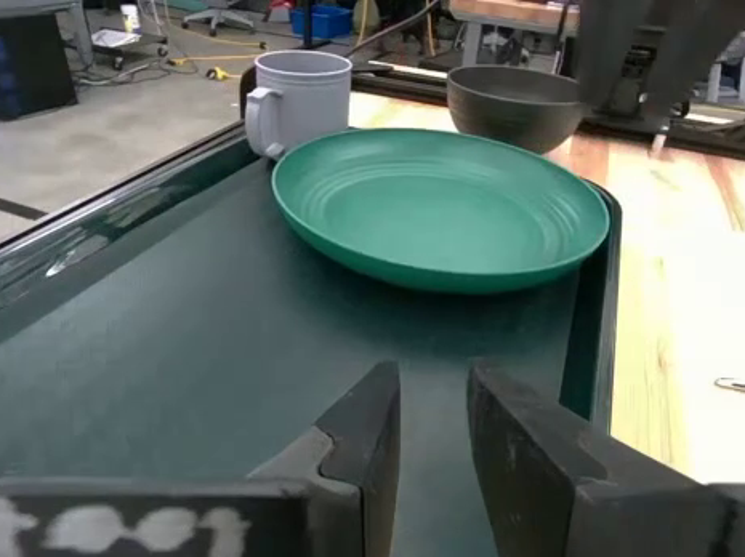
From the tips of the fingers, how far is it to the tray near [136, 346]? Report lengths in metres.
0.228 m

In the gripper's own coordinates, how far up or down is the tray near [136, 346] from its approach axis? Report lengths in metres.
0.068 m down

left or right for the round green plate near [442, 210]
Right

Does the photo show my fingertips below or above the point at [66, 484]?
Above

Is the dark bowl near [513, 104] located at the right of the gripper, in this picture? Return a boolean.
True

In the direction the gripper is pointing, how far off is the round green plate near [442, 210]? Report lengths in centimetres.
33.5 cm

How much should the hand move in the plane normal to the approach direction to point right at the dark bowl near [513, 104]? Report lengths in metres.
0.101 m right, then 0.056 m up

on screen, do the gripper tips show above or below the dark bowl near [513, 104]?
Below

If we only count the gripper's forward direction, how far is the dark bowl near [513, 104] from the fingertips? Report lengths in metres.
0.415 m

